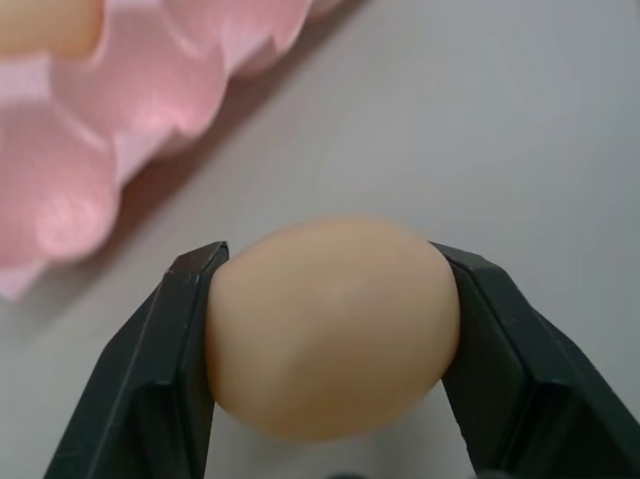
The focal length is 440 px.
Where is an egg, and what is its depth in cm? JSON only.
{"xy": [333, 322], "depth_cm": 6.8}
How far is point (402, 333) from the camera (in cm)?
7.0
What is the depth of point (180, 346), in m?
0.064
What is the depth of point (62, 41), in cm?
12.3
